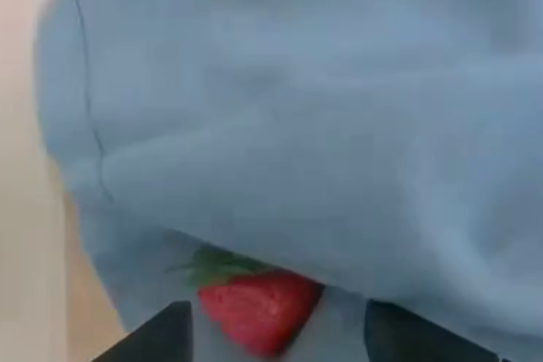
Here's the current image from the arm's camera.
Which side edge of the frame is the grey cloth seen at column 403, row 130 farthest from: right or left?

left

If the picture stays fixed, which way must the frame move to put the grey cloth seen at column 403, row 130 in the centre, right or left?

right

